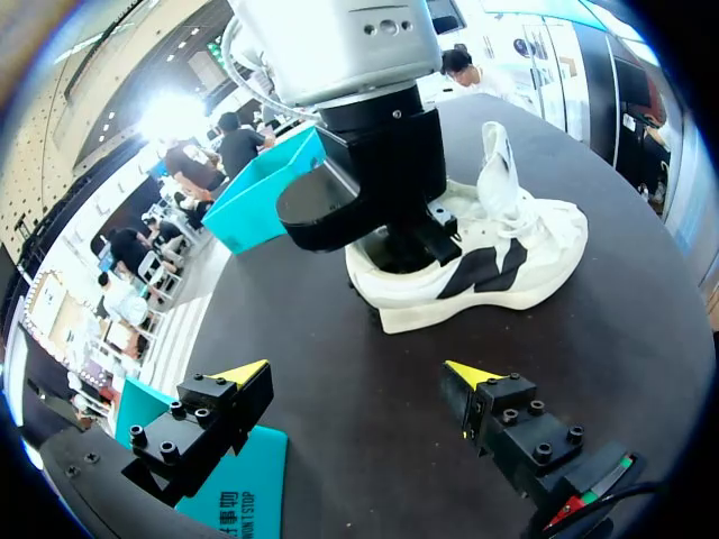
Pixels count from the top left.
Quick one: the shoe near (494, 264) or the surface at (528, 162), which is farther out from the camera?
The surface at (528, 162)

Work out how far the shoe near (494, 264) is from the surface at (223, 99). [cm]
709.3 cm

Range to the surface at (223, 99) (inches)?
164.6 in

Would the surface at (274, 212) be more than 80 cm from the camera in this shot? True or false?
False

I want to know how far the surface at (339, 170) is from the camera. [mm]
142 mm

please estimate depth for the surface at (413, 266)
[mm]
217 mm

